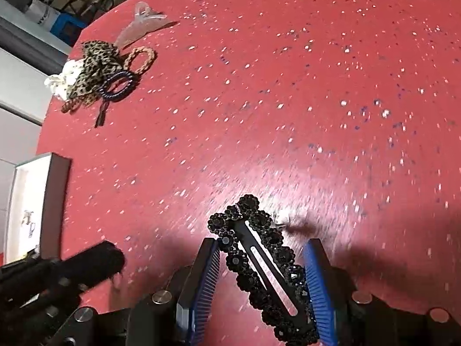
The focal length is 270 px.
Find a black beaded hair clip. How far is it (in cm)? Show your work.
Position in the image: (263, 264)
Edge pixels: (245, 291), (294, 260)
Size in the image = √((294 - 245)² + (291 - 260)²) = 58 px
Physical size ≈ 2.7 cm
Depth = focal length × physical size / size in the image = 270 × 2.7 / 58 = 12.6 cm
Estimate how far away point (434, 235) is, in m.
0.151
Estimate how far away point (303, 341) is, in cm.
11.0
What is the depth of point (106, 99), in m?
0.305
